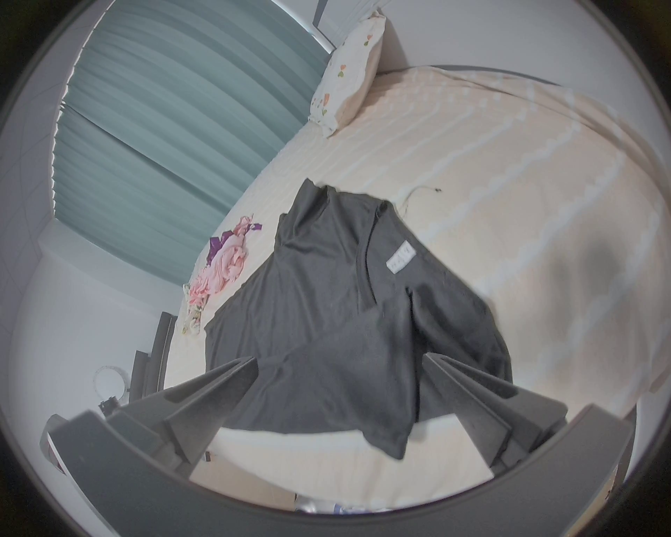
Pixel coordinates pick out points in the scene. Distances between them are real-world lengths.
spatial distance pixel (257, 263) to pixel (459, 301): 42.4cm
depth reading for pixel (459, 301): 12.6cm
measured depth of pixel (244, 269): 48.9cm
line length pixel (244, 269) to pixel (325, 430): 45.4cm
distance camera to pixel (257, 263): 43.2cm
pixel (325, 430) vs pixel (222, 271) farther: Pixel (222, 271)
